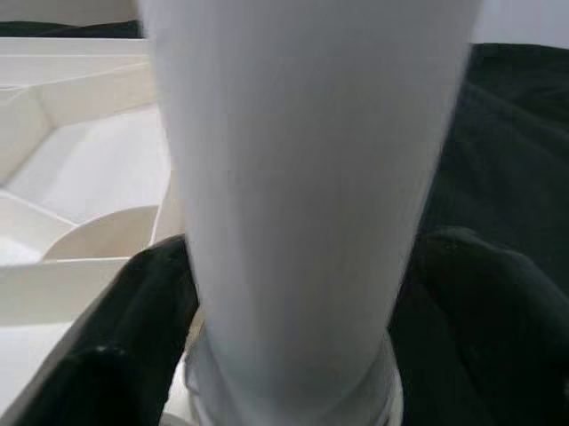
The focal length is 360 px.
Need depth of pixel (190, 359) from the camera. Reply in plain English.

Pixel (190, 359) sits about 3.4 inches away.

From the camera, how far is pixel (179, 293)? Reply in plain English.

I'd estimate 2.8 inches.

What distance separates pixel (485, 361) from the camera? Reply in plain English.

2.7 inches.

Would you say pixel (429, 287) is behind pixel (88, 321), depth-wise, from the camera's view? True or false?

True.

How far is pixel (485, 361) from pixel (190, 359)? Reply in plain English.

Just about 2.5 inches.

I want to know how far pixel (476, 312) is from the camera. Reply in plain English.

I'd say 2.8 inches.

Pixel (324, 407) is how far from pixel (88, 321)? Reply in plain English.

Roughly 1.8 inches.

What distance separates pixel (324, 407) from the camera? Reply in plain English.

Roughly 2.8 inches from the viewpoint.

